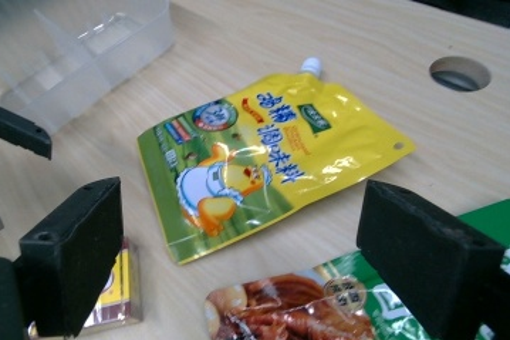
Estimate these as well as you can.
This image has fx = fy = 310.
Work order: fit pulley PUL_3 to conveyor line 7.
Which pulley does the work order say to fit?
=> PUL_3
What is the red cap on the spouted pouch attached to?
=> The cap is white, not red; it's on the pouch's spout.
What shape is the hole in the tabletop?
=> Round
Length of the yellow spouted pouch near column 264, row 162 (longest side)?
=> 19.9 cm
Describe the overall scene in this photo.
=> Several packaged items lie on a light wood-grain table, including a yellow and green pouch with a cartoon bird and a green packet with a picture of food. A translucent plastic tray sits at the upper left, and a round hole is cut into the tabletop at the upper right. Dark gripper fingers reach in from the left and right edges.
